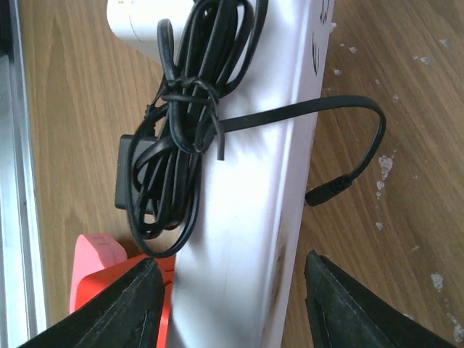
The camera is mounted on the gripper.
- how much do we translate the arm in the plane normal to the approach direction to target the red plug at column 92, row 288
Use inches. Reply in plain English.
- Move 2.5 in left and 1.2 in down.
- What move in the plane perpendicular to the gripper's axis makes the tool tip face the socket at column 246, row 181 head-on (inches)? Reply in plain English.
- That's 0.1 in right and 1.4 in up.
- Distance the end effector must still advance to draw even with the red plug at column 92, row 288 (inches)? Reply in plain English.
- Approximately 0.8 in.
